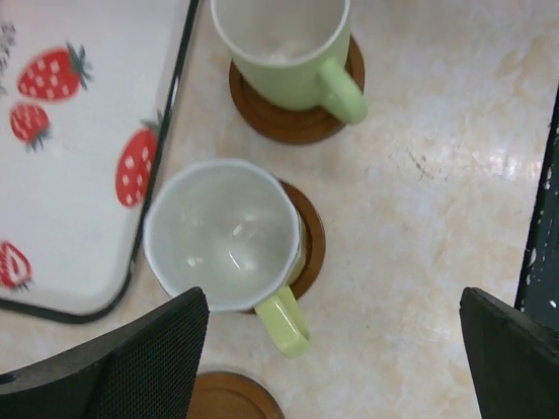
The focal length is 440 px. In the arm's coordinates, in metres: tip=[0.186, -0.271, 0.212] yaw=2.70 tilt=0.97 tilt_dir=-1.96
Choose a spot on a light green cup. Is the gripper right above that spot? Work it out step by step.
Light green cup: at (286, 35)
Where the gripper would land: (352, 293)
Gap right in the image ≈ -0.046 m
Gap up in the image ≈ 0.183 m
Image right, in the arm's axes = (cos(yaw), sin(yaw)) = (cos(2.70), sin(2.70)) = (-0.904, 0.427)
Image up, in the arm's axes = (-sin(yaw), cos(yaw)) = (-0.427, -0.904)
Move = gap right × image right + gap up × image up = -0.046 × (-0.904, 0.427) + 0.183 × (-0.427, -0.904) = (-0.037, -0.185) m
New position = tip + move = (0.186, -0.271) + (-0.037, -0.185) = (0.149, -0.456) m
Length of the move = √((-0.037)² + (-0.185)²) = 0.189 m
Lined up (within 0.02 m)? 0.189 ≥ 0.02, so no
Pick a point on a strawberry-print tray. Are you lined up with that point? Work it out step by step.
Strawberry-print tray: at (26, 171)
Where the gripper would land: (352, 293)
Gap right in the image ≈ -0.272 m
Gap up in the image ≈ 0.099 m
Image right, in the arm's axes = (cos(yaw), sin(yaw)) = (cos(2.70), sin(2.70)) = (-0.904, 0.427)
Image up, in the arm's axes = (-sin(yaw), cos(yaw)) = (-0.427, -0.904)
Move = gap right × image right + gap up × image up = -0.272 × (-0.904, 0.427) + 0.099 × (-0.427, -0.904) = (0.204, -0.206) m
New position = tip + move = (0.186, -0.271) + (0.204, -0.206) = (0.390, -0.477) m
Length of the move = √(0.204² + (-0.206)²) = 0.290 m
Lined up (within 0.02 m)? 0.290 ≥ 0.02, so no
